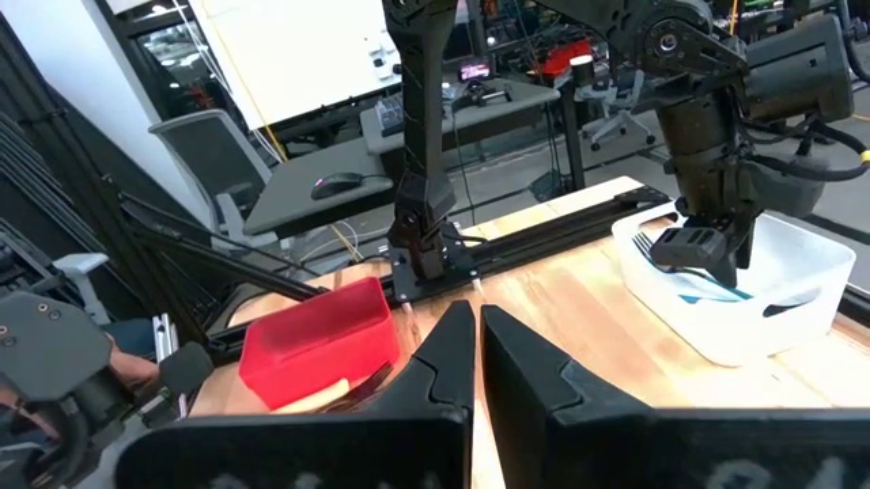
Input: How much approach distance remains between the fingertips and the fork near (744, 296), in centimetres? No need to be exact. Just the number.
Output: 27
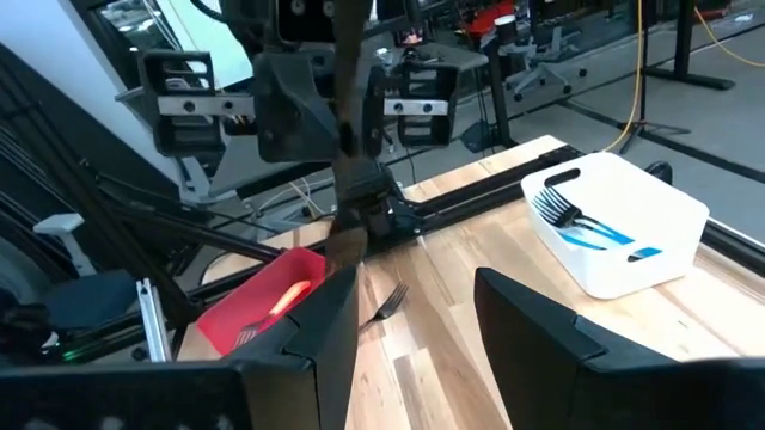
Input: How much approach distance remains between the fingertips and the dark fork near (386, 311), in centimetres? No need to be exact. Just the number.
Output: 36
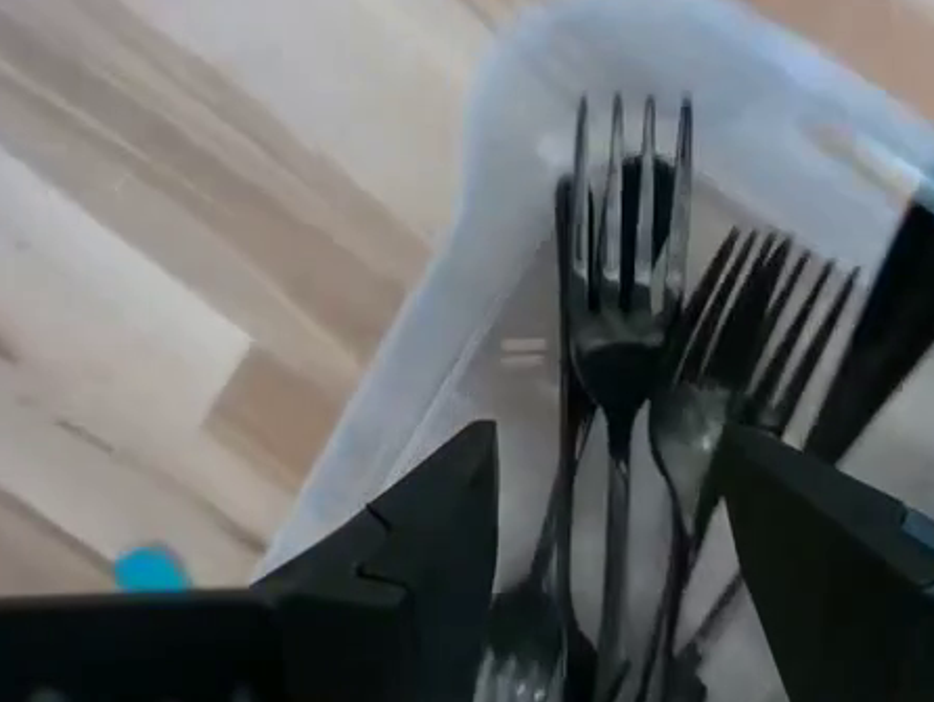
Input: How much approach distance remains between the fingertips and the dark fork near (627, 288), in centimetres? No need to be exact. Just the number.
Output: 6
